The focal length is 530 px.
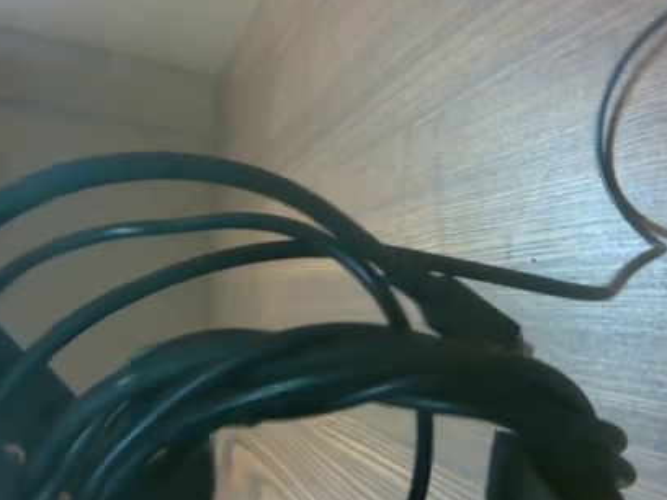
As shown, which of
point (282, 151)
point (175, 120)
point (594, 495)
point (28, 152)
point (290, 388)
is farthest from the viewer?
point (175, 120)

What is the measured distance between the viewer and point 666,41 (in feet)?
0.69

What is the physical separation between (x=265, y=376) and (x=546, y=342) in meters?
0.20

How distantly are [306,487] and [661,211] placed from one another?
0.40 meters

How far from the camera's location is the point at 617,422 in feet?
0.71

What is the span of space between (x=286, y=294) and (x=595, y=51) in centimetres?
39.7

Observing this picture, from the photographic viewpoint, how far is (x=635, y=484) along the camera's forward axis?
206 mm

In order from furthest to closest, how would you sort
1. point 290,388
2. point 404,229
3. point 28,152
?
1. point 28,152
2. point 404,229
3. point 290,388

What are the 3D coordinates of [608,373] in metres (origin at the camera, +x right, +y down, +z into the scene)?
(0.119, 0.053, 0.221)

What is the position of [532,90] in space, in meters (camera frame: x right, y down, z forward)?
(0.105, -0.084, 0.275)

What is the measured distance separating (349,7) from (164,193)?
505 millimetres

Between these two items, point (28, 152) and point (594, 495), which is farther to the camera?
point (28, 152)

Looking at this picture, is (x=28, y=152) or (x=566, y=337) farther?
(x=28, y=152)

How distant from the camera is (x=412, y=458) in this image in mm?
342

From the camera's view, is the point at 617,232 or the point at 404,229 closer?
the point at 617,232

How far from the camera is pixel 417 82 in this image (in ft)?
1.23

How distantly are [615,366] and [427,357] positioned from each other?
0.560 ft

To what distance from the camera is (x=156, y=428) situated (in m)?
0.08

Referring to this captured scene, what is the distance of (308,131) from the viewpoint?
55.0 centimetres

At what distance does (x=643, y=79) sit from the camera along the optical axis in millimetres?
218

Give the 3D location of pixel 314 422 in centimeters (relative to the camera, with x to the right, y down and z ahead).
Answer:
(-1.7, 15.9, 48.7)

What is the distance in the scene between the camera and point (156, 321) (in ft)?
2.83

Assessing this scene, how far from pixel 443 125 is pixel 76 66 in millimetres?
735
